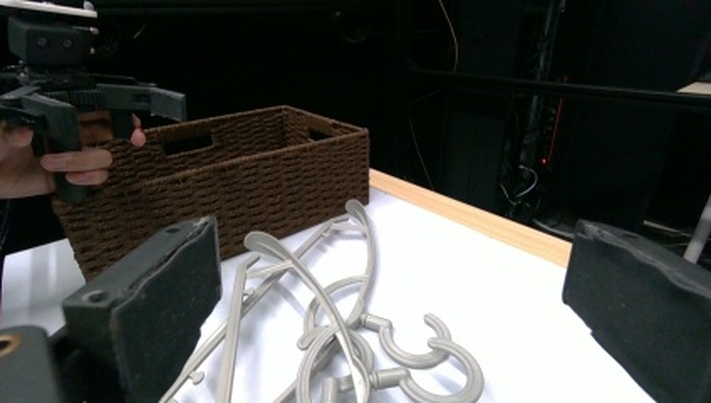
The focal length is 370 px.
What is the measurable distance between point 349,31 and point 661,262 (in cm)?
130.2

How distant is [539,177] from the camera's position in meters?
1.577

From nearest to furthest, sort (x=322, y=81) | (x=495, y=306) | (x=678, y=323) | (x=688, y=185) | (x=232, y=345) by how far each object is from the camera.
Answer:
1. (x=678, y=323)
2. (x=232, y=345)
3. (x=495, y=306)
4. (x=322, y=81)
5. (x=688, y=185)

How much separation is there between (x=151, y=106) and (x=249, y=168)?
12.7cm

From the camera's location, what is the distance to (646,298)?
0.070 metres

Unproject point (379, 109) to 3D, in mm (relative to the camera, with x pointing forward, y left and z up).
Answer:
(1470, -104, 373)

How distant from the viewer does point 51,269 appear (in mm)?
462

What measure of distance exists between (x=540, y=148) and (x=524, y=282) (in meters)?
1.362

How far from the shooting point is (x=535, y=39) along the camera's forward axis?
132.7 centimetres

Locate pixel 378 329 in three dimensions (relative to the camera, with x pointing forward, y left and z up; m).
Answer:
(0.335, -0.022, -0.117)

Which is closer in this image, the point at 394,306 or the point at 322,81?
the point at 394,306

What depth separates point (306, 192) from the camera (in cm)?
49.1

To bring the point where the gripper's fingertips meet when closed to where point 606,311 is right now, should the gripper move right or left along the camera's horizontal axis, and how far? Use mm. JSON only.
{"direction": "right", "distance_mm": 46}

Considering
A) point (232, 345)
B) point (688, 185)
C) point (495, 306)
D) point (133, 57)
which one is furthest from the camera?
point (688, 185)

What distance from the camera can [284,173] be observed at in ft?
1.515

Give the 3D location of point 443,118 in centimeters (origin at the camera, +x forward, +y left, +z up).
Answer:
(150.6, -37.1, 34.8)

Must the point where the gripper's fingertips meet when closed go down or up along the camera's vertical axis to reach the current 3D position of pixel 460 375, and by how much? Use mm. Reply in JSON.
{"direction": "down", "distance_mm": 132}

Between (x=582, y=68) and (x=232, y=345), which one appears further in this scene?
(x=582, y=68)

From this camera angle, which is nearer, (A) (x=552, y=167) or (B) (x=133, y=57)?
(B) (x=133, y=57)

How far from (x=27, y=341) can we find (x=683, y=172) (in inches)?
72.70

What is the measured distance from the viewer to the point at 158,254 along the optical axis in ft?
0.232

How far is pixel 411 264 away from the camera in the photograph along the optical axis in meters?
0.428

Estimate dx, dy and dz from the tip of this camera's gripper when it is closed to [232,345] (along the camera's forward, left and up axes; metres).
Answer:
(0.186, 0.109, -0.109)

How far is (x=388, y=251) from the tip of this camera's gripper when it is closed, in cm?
34.9

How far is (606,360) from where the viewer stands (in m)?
0.296

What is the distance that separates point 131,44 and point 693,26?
150.3 centimetres

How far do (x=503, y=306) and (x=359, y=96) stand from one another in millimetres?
1137
